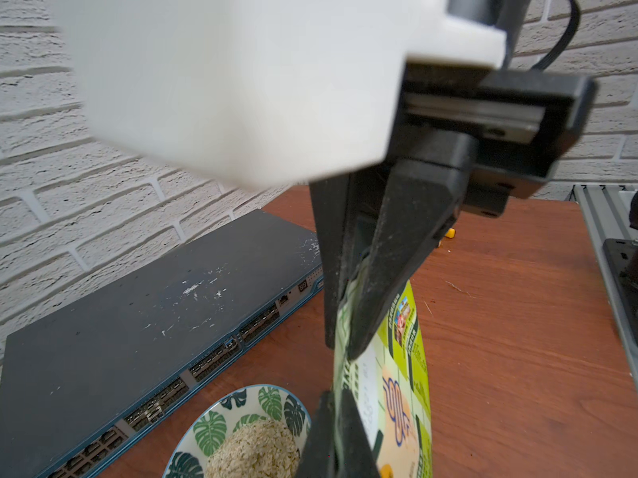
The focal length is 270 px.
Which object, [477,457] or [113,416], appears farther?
[113,416]

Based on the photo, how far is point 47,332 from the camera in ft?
1.363

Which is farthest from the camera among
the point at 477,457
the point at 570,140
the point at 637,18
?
the point at 637,18

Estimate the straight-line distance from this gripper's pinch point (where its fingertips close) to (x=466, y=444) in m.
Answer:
0.219

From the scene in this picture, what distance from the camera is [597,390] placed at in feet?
0.780

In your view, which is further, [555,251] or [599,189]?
[599,189]

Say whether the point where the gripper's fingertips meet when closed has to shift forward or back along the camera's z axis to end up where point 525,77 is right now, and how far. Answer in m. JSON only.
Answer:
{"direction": "back", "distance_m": 0.020}

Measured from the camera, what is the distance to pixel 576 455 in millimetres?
203

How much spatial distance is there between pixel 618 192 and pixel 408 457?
0.686 meters

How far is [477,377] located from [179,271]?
46.9 cm

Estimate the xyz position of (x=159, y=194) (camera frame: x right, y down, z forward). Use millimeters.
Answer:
(-319, -83, 571)

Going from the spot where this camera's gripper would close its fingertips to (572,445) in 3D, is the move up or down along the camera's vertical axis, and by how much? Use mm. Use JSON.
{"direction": "down", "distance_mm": 113}

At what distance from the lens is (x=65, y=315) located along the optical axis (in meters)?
0.442

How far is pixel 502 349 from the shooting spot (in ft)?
0.951

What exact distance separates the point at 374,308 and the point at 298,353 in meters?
0.269

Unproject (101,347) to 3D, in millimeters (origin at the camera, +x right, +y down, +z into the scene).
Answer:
(-279, 132, 365)

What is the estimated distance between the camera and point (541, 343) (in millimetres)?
286

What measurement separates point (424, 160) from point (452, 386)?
0.888 ft

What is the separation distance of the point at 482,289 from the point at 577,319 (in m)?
0.107

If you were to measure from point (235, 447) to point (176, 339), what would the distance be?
15.8cm

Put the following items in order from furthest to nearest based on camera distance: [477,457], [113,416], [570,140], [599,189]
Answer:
[599,189]
[113,416]
[477,457]
[570,140]

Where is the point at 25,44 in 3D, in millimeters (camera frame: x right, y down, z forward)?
(-401, -251, 408)

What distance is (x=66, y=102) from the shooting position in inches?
17.53

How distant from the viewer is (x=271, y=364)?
33.8cm

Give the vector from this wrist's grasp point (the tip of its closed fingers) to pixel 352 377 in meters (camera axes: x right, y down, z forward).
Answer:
(0.005, -0.005, 0.004)

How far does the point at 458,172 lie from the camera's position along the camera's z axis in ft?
0.275

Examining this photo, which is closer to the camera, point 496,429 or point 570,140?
point 570,140
